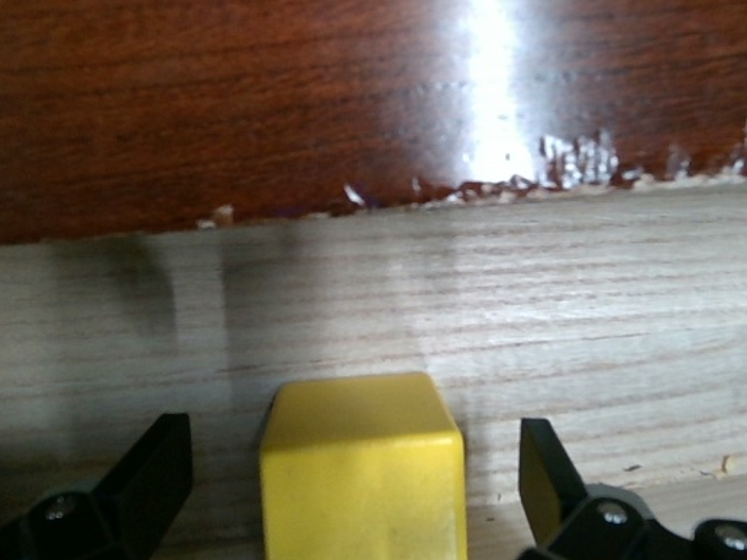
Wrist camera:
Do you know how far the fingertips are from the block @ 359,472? 3.1 cm
